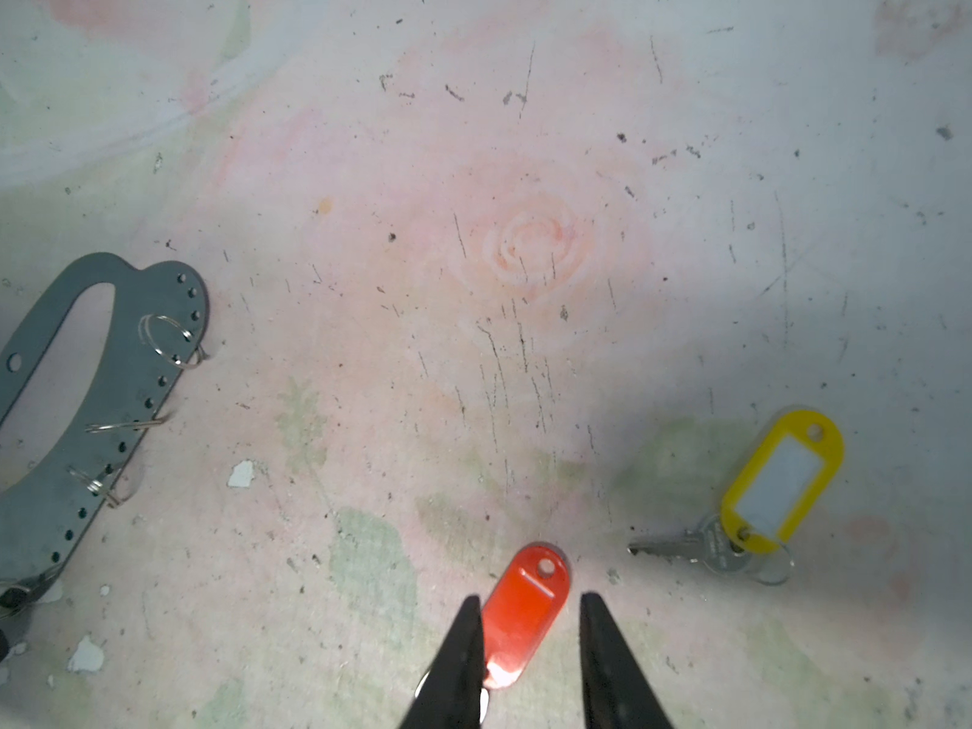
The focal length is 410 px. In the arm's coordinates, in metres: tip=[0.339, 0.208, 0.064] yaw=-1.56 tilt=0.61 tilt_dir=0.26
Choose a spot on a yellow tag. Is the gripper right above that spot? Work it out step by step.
Yellow tag: at (794, 464)
Going straight down, the gripper lands at: (547, 554)
Gap right in the image ≈ 0.082 m
Gap up in the image ≈ 0.029 m
Image right, in the arm's axes = (cos(yaw), sin(yaw)) = (cos(-1.56), sin(-1.56)) = (0.011, -1.000)
Image up, in the arm's axes = (-sin(yaw), cos(yaw)) = (1.000, 0.011)
Move = gap right * image right + gap up * image up = 0.082 * (0.011, -1.000) + 0.029 * (1.000, 0.011) = (0.030, -0.082) m
Goal = tip + move = (0.339, 0.208) + (0.030, -0.082) = (0.369, 0.126) m
Distance to move = sqrt(0.030^2 + (-0.082)^2) = 0.087 m
Lined up (within 0.02 m)? 0.087 >= 0.02, so no
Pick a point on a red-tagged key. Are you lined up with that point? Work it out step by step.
Red-tagged key: at (531, 593)
Going straight down, the gripper lands at: (547, 554)
Gap right in the image ≈ -0.006 m
Gap up in the image ≈ -0.012 m
Image right, in the arm's axes = (cos(yaw), sin(yaw)) = (cos(-1.56), sin(-1.56)) = (0.011, -1.000)
Image up, in the arm's axes = (-sin(yaw), cos(yaw)) = (1.000, 0.011)
Move = gap right * image right + gap up * image up = -0.006 * (0.011, -1.000) + (-0.012) * (1.000, 0.011) = (-0.012, 0.006) m
Goal = tip + move = (0.339, 0.208) + (-0.012, 0.006) = (0.327, 0.214) m
Distance to move = sqrt((-0.012)^2 + 0.006^2) = 0.013 m
Lined up (within 0.02 m)? 0.013 < 0.02, so yes
